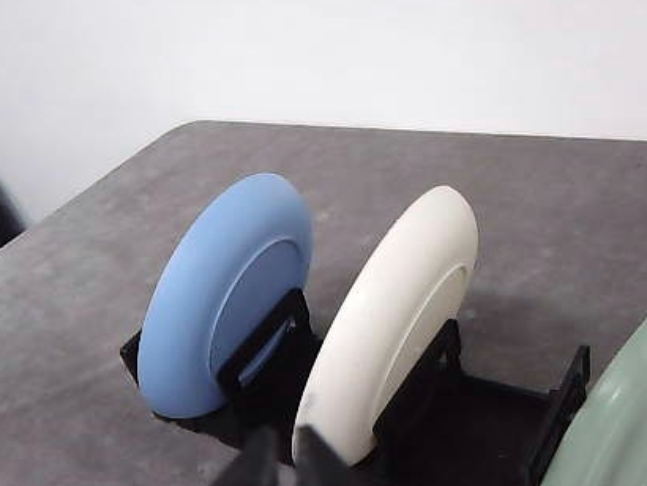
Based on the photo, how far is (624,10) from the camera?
0.685 metres

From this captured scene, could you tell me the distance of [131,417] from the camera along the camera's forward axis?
1.981ft

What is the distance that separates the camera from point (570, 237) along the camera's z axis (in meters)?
0.650

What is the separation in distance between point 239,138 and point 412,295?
712 millimetres

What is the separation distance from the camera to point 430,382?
0.495 m

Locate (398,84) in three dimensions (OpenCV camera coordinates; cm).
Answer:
(9.0, -19.1, 87.9)

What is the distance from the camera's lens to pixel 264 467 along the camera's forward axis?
0.105 meters

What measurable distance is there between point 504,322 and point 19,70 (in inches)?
44.95

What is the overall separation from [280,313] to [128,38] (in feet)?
2.389

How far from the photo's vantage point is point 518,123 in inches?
32.23

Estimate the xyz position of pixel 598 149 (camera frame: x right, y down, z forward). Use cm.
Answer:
(28.0, -9.5, 75.5)

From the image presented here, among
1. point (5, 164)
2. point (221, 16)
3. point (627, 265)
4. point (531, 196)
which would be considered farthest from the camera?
point (5, 164)

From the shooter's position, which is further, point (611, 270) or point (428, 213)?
point (611, 270)

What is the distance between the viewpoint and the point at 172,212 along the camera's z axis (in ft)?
2.977

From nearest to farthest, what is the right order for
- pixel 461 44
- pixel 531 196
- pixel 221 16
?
pixel 531 196 < pixel 461 44 < pixel 221 16

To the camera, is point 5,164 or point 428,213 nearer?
point 428,213

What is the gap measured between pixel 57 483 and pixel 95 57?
2.725 ft

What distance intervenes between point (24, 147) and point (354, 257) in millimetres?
1106

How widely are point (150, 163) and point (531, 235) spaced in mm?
602

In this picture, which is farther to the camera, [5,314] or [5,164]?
[5,164]

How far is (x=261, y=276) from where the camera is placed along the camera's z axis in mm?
509

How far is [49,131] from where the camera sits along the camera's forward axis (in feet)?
4.736

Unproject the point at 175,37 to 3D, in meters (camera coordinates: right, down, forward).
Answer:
(-0.217, -0.301, 1.056)
